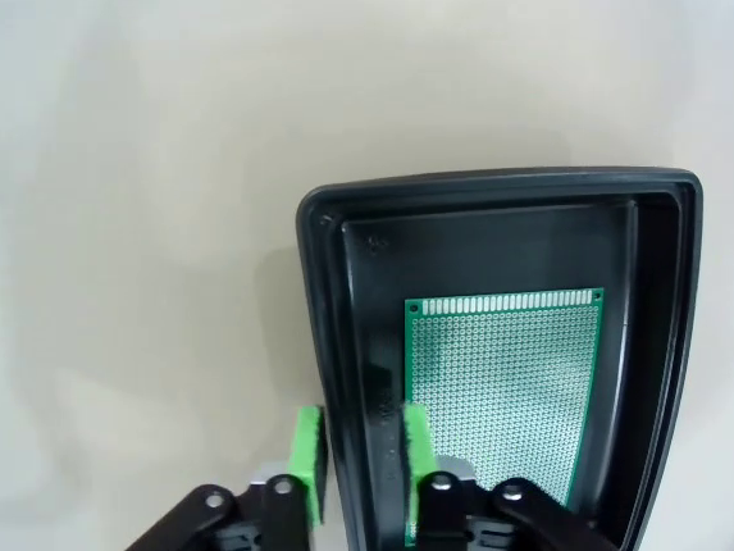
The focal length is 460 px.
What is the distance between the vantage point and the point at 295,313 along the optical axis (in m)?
0.162

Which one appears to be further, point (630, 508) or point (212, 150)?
point (630, 508)

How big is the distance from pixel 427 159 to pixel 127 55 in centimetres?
11.3

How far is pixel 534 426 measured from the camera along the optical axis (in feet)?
0.591

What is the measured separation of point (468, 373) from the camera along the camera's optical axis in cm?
17.1

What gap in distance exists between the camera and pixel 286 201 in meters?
0.152

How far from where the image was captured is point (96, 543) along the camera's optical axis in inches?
7.23

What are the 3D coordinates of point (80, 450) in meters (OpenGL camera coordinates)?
(-0.130, -0.078, -0.170)

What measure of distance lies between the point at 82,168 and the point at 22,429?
0.421 feet

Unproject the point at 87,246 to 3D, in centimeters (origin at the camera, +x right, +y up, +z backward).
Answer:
(-10.4, 1.1, -15.0)

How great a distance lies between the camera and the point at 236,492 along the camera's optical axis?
0.178 meters

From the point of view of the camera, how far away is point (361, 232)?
155 mm

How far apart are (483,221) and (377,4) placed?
0.084m

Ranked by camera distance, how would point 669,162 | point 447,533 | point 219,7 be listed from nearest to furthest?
point 447,533 < point 219,7 < point 669,162

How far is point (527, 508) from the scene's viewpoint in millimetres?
92

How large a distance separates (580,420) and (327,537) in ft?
0.416

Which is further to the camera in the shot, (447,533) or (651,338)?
(651,338)

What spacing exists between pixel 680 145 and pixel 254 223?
173 millimetres

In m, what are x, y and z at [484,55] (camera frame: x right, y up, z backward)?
(0.041, 0.076, -0.144)

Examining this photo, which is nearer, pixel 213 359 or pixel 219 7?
pixel 219 7

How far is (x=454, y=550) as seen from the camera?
8.3 cm

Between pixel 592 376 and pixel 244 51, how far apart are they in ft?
0.603

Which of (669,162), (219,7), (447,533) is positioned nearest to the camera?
(447,533)
